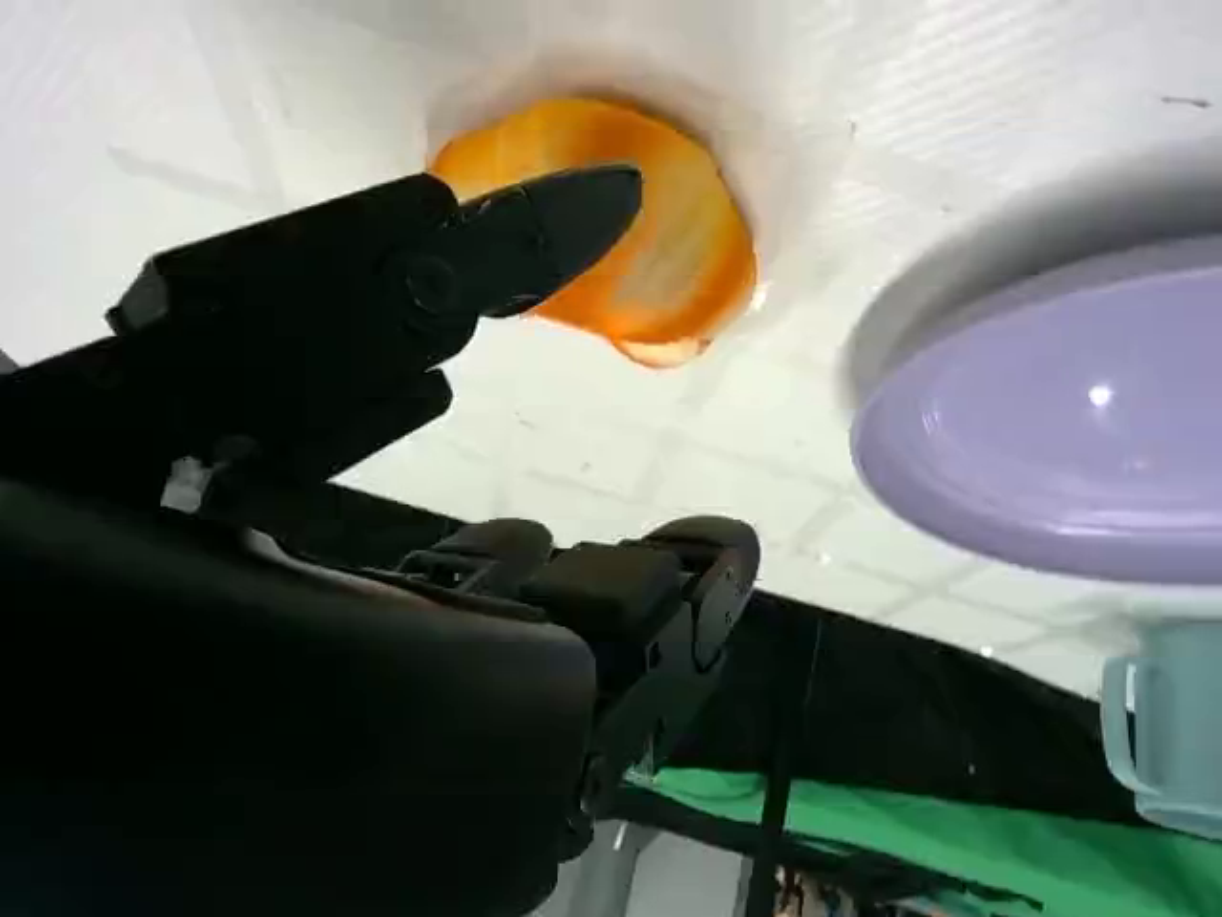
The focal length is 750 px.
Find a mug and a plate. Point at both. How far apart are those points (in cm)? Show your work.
Mug: at (1163, 738), depth ≈ 37.6 cm
Plate: at (1072, 421), depth ≈ 26.6 cm
Difference across the image ≈ 19.3 cm
Depth difference = 37.6 - 26.6 = 11.0 cm
Straight-line distance = √(difference across the image² + depth difference²) = √(19.3² + 11.0²) = 22.2 cm
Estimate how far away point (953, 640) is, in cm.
50.7
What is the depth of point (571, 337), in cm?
29.5
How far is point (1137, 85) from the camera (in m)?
0.16
